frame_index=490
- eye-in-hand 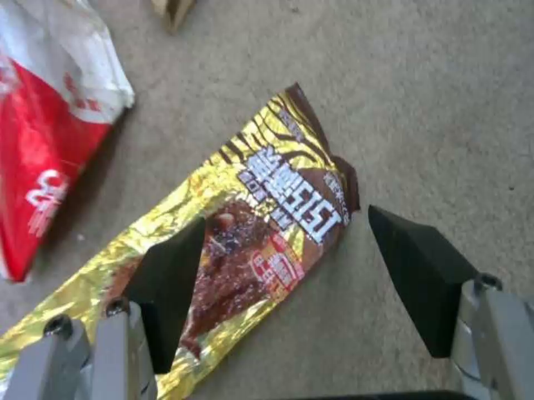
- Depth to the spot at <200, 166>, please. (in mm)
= 155
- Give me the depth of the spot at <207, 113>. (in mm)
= 179
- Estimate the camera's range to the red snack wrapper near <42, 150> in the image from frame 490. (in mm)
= 135
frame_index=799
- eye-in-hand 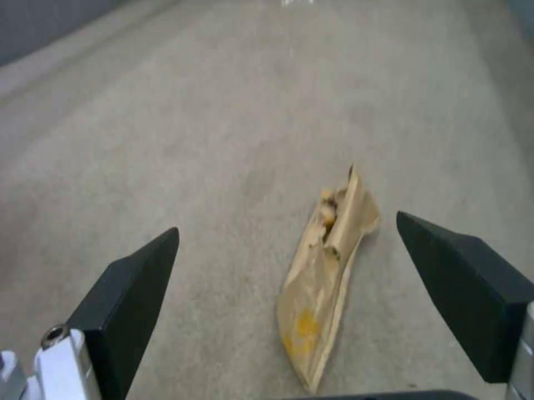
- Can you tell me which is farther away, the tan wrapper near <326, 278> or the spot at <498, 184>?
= spot at <498, 184>
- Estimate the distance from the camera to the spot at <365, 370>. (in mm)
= 256
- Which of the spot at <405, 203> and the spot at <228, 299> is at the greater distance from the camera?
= spot at <405, 203>
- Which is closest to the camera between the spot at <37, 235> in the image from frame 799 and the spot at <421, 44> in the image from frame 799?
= spot at <37, 235> in the image from frame 799
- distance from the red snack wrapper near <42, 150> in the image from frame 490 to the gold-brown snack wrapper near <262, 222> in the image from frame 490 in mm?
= 113
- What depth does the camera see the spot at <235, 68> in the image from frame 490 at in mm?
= 188
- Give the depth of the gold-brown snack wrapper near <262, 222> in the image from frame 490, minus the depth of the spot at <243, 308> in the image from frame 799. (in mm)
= -148
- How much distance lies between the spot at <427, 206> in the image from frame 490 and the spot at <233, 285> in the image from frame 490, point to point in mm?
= 112
